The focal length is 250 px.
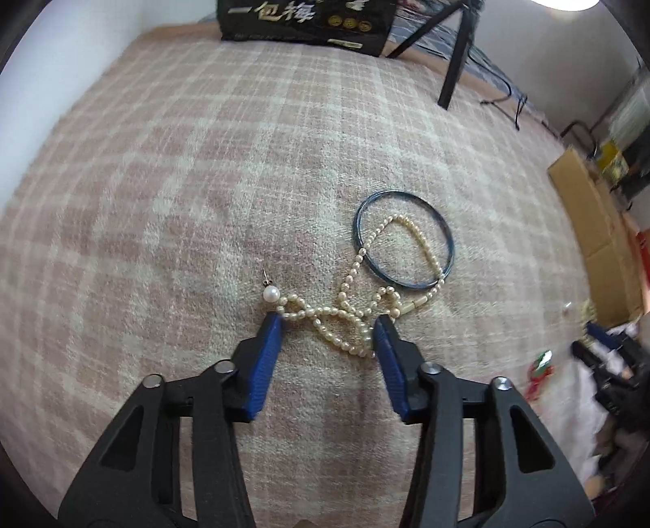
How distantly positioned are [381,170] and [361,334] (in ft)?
0.37

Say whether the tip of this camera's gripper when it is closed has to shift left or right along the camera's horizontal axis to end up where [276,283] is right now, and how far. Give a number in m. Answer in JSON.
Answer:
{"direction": "left", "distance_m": 0.024}

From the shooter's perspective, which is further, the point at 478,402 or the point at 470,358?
the point at 470,358

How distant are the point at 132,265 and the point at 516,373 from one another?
25.8 centimetres

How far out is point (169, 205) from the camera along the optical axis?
0.13 m

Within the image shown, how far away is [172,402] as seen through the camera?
0.198 feet

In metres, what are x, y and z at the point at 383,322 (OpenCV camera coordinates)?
(0.025, 0.029, 0.107)

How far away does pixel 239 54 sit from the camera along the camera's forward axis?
0.699 ft

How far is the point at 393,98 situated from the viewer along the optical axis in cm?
21.8

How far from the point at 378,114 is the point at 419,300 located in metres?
0.17

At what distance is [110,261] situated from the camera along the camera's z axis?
106mm

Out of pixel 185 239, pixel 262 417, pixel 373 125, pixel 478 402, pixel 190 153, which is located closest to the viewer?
pixel 478 402

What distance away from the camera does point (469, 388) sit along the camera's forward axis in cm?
6.9

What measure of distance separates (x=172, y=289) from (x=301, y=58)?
0.915 ft

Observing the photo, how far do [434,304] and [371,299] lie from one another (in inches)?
1.60

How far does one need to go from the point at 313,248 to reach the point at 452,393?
0.10m

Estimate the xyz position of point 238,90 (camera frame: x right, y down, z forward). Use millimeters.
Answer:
(-78, -148, 179)

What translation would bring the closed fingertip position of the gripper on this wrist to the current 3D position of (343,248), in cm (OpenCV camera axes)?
(1.0, -3.9, 0.8)

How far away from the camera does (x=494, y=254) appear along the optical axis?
160 mm

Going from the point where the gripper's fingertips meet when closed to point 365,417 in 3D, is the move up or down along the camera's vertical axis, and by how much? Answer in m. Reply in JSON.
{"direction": "down", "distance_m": 0.046}

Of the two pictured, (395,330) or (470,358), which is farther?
(470,358)

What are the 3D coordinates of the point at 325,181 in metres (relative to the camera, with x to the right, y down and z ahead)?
(0.000, -0.047, 0.154)

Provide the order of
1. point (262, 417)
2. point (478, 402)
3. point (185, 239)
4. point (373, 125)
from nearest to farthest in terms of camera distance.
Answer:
point (478, 402) < point (262, 417) < point (185, 239) < point (373, 125)

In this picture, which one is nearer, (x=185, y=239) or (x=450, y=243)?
(x=185, y=239)

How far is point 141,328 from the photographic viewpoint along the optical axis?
0.325 feet

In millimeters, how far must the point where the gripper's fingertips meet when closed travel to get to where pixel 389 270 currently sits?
46

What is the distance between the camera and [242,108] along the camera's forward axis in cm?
17.0
